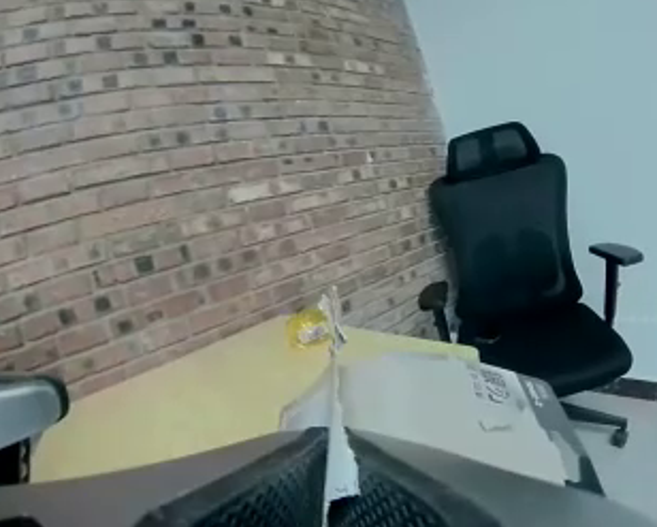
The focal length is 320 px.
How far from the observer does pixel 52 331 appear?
0.582 m

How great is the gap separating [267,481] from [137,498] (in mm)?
34

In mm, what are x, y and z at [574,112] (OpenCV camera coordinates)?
(895, -557, 942)

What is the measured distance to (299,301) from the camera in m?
0.948

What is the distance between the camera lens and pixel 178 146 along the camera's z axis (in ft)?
2.486

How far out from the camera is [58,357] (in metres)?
0.585

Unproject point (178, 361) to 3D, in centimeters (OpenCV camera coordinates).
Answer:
(-36.5, 23.7, 72.2)

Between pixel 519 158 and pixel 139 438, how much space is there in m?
1.369

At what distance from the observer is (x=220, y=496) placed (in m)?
0.062

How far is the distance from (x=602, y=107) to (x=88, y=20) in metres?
1.605

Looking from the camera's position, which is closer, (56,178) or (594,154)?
(56,178)

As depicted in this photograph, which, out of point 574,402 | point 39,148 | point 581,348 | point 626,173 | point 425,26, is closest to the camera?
point 39,148

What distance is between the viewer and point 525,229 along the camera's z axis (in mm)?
1085

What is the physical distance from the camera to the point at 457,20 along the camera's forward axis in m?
1.162

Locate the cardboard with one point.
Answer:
(440, 404)

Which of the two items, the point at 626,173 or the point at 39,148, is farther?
the point at 626,173

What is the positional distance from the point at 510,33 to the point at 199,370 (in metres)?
1.558

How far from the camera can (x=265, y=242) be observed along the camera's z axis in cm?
89.1
